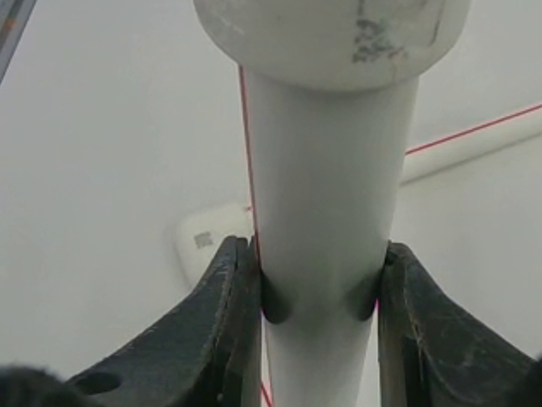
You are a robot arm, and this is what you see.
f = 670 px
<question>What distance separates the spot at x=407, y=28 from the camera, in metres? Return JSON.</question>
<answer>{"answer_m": 0.072}</answer>
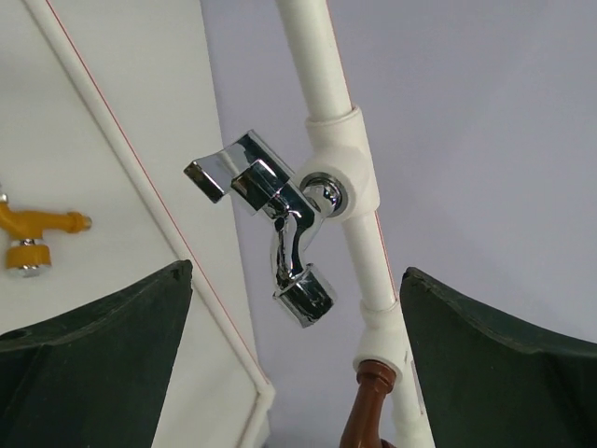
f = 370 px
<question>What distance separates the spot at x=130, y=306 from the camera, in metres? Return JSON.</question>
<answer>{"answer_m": 0.095}</answer>
